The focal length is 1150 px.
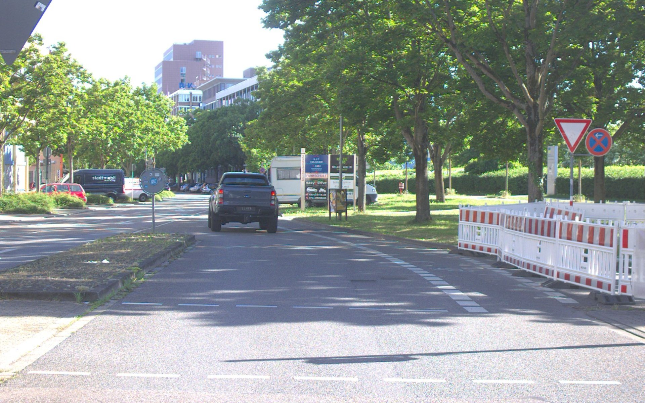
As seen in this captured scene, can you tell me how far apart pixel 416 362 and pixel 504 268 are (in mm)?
11031

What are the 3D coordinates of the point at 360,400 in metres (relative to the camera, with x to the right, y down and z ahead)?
(0.28, 1.41, 8.04)

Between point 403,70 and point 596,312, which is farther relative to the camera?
point 403,70

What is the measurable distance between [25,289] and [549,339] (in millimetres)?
6409

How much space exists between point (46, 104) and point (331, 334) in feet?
162

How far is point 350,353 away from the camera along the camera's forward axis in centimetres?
1021

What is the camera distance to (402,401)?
8.06 meters

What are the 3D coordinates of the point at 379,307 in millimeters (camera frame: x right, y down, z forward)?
(729, 1335, 14118)

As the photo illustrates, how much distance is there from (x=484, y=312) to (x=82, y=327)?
16.2ft

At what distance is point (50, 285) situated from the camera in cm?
1422

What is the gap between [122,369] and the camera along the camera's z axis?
362 inches

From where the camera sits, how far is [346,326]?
40.1ft

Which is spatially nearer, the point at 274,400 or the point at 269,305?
the point at 274,400

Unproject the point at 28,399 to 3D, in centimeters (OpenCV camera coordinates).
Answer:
(-195, 134, 769)

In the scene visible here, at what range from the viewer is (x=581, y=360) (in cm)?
1007

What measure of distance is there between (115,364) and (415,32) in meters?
25.7

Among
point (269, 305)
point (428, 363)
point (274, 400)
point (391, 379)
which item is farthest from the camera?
point (269, 305)

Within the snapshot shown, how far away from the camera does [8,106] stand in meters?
57.7

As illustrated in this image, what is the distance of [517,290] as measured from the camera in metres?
16.6

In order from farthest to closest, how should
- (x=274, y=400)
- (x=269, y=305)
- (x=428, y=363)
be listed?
(x=269, y=305) > (x=428, y=363) > (x=274, y=400)

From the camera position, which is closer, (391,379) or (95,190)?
(391,379)

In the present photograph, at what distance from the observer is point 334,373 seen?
362 inches

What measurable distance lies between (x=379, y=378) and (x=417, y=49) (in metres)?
31.3
